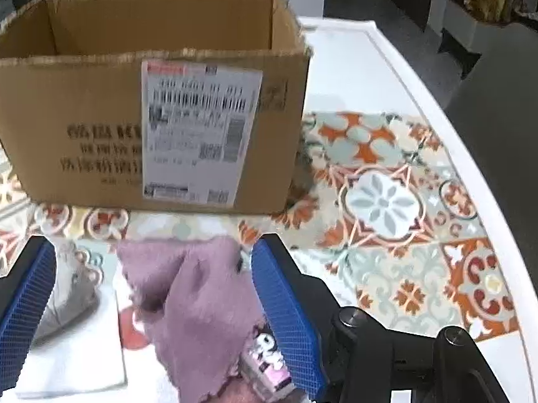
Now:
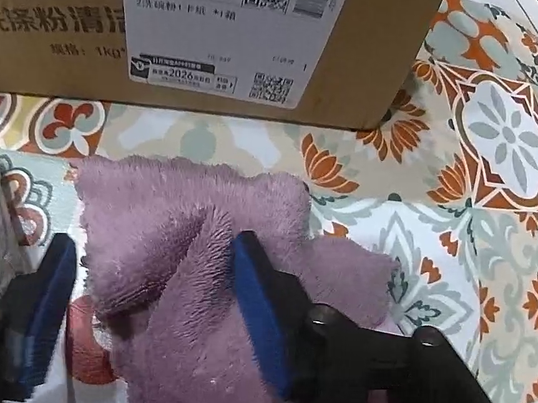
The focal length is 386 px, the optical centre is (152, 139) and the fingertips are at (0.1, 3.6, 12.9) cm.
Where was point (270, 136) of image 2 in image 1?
[221, 222]
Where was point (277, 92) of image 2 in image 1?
[221, 198]
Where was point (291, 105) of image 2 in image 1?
[229, 204]
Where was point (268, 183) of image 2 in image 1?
[217, 241]
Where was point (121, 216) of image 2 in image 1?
[144, 266]
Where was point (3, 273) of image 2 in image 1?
[86, 295]
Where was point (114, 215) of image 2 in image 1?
[140, 267]
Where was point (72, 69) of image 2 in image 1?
[110, 191]
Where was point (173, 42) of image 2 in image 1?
[167, 177]
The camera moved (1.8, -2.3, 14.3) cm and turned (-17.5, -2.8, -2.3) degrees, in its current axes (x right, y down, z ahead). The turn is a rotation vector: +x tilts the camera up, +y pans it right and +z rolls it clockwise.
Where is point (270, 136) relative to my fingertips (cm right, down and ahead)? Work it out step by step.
Match in image 1: (221, 222)
Lens distortion: small
With the camera's turn undone = (221, 222) rotated by (17.5, 2.8, 2.3) degrees = (238, 106)
Parallax in x = 238 − 270 = -32 px
Pixels from centre = 238 − 152 = 86 px
Depth = (focal length × move right − pixels from centre × move ahead) ÷ parallax = (386 × 1.8 − 86 × 14.3) ÷ (-32) = (694.8 − 1229.8) ÷ (-32) = -535 ÷ (-32) = 16.7 cm
Right of the camera ≈ 5.3 cm
Down from the camera ≈ -0.1 cm
Offset = (right, down, depth) − fingertips = (5.3, -0.1, 16.7) − (0.1, 3.6, 12.9) = (5.2, -3.7, 3.8) cm
Would closing now pinch that exact spot? no
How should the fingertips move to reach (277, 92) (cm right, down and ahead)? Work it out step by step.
Match in image 1: (221, 198)
Lens distortion: small
With the camera's turn undone = (221, 198) rotated by (17.5, 2.8, 2.3) degrees = (241, 82)
Parallax in x = 241 − 277 = -36 px
Pixels from centre = 241 − 152 = 89 px
Depth = (focal length × move right − pixels from centre × move ahead) ÷ parallax = (386 × 1.8 − 89 × 14.3) ÷ (-36) = (694.8 − 1272.7) ÷ (-36) = -577.9 ÷ (-36) = 16.1 cm
Right of the camera ≈ 5.4 cm
Down from the camera ≈ -2.1 cm
Offset = (right, down, depth) − fingertips = (5.4, -2.1, 16.1) − (0.1, 3.6, 12.9) = (5.3, -5.7, 3.2) cm
Would closing now pinch that exact spot? no
